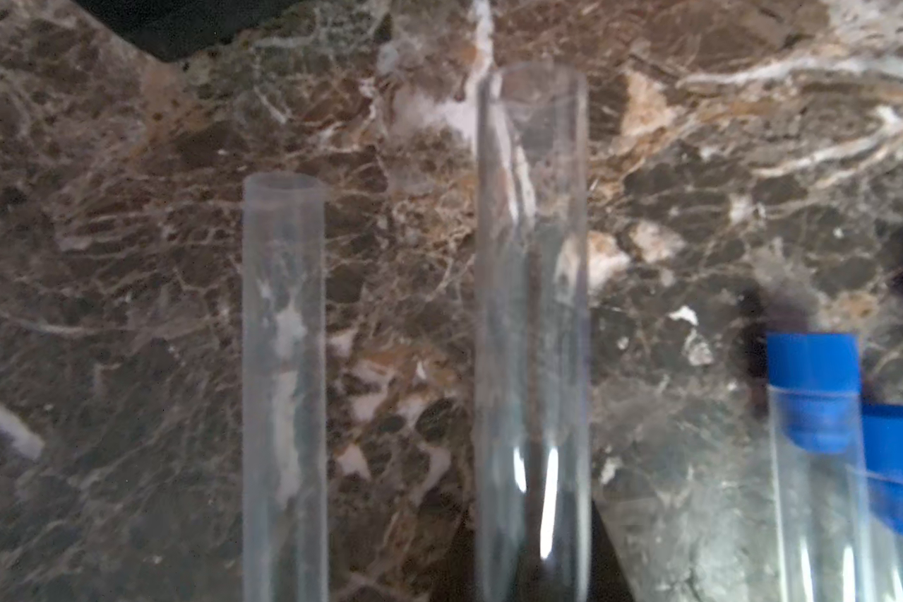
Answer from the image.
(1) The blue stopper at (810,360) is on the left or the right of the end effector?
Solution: Right.
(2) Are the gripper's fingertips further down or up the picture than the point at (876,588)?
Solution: Up.
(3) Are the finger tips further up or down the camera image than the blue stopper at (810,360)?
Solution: Down.
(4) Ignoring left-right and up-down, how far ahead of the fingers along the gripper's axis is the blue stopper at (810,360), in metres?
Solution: 0.008 m.
